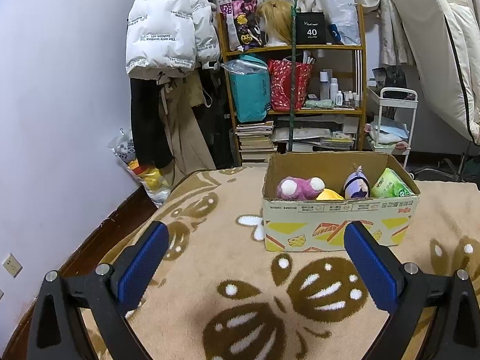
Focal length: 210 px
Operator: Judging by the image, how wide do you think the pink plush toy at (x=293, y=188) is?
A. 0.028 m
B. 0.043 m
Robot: A
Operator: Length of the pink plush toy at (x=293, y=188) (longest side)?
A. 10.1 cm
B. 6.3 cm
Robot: B
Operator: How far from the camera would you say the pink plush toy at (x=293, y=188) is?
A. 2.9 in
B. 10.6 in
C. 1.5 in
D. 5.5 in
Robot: B
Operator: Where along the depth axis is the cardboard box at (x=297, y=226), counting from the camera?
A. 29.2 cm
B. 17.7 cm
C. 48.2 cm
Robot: A
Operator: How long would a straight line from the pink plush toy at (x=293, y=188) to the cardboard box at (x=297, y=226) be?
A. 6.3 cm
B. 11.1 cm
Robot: A
